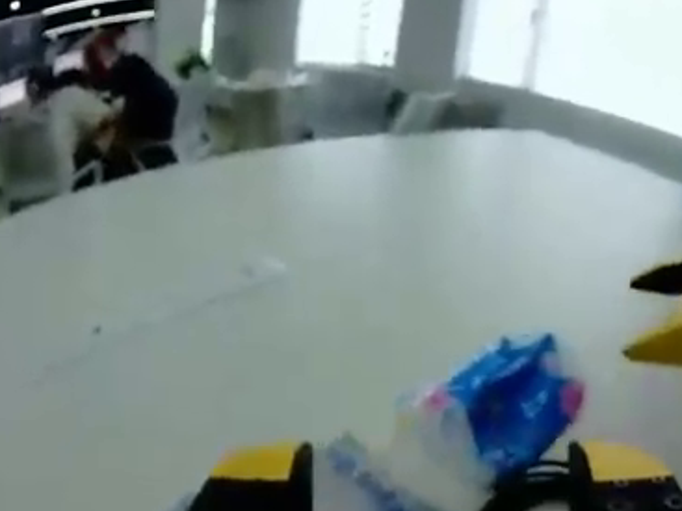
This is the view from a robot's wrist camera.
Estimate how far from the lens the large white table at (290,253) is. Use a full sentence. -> Seen from the camera, the large white table at (290,253) lies at a depth of 20.4 in.
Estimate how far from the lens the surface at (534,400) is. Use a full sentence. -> Seen from the camera, the surface at (534,400) lies at a depth of 10.7 in.
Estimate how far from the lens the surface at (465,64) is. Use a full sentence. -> Seen from the camera, the surface at (465,64) lies at a depth of 97.8 in.
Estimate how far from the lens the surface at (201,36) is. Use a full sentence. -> Seen from the camera, the surface at (201,36) lies at a depth of 182.2 in.
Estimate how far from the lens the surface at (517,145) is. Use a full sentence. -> Seen from the camera, the surface at (517,145) lies at a depth of 51.1 in.
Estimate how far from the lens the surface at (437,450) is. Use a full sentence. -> Seen from the camera, the surface at (437,450) lies at a depth of 10.0 in.
